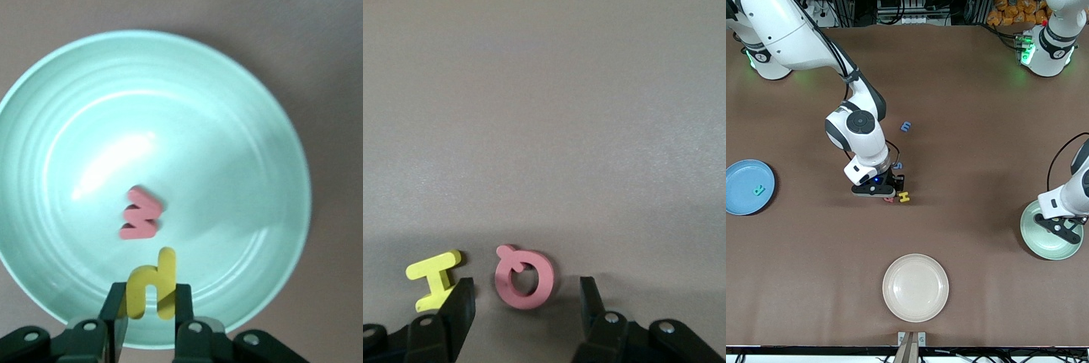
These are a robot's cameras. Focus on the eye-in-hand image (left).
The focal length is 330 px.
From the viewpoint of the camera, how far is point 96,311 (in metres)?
0.23

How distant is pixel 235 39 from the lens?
0.623 feet

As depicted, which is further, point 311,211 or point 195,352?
point 311,211

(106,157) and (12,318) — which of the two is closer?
(106,157)

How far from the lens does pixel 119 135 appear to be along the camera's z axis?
0.20 meters

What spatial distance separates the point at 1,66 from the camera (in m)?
0.20

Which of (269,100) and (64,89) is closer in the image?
(269,100)

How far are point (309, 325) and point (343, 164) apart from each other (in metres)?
0.12

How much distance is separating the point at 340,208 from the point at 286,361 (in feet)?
0.45

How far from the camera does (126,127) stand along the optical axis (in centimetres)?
20.3

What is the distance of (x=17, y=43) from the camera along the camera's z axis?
0.20 m

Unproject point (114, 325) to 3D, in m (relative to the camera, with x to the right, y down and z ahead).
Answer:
(-0.026, 0.056, 0.124)

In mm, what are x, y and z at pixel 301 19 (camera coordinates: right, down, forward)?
(67, -90, 185)

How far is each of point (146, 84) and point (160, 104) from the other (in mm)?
14

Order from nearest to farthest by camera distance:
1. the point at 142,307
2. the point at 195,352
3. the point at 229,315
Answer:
the point at 195,352, the point at 142,307, the point at 229,315

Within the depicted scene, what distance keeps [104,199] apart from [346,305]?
182 millimetres

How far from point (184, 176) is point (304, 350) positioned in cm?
15.9

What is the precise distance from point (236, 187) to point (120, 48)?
0.344 ft

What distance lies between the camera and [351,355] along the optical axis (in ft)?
0.78

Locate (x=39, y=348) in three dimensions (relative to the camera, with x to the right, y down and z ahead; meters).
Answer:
(-0.046, 0.055, 0.103)

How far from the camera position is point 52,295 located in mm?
220

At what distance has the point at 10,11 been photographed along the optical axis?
196mm

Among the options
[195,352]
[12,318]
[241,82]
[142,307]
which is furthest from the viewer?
[12,318]
